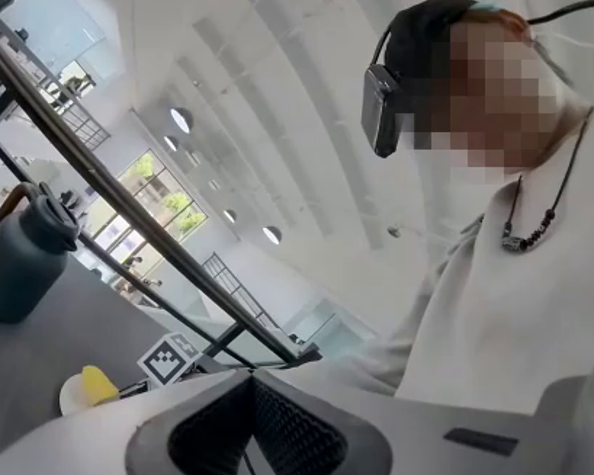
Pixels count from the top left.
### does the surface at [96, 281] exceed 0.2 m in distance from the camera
yes

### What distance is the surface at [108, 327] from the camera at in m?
about 0.403 m

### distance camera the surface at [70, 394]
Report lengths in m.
about 0.182 m

